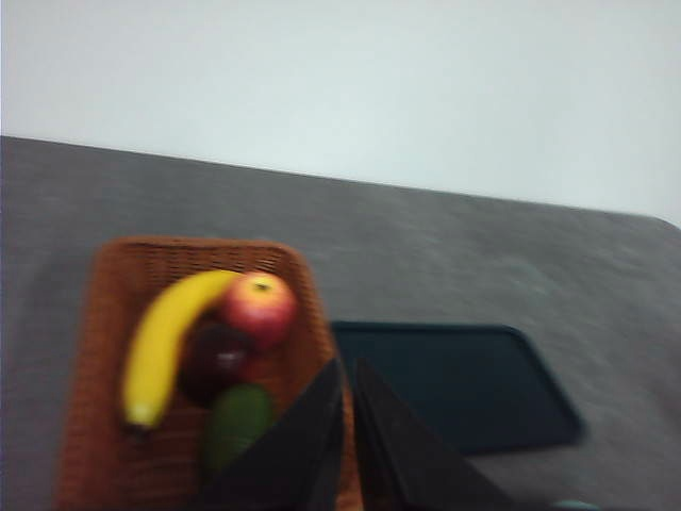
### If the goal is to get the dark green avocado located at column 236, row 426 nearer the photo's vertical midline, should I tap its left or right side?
left

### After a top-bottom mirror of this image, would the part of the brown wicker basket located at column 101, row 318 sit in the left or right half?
left

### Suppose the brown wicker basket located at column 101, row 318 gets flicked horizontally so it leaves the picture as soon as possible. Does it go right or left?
left

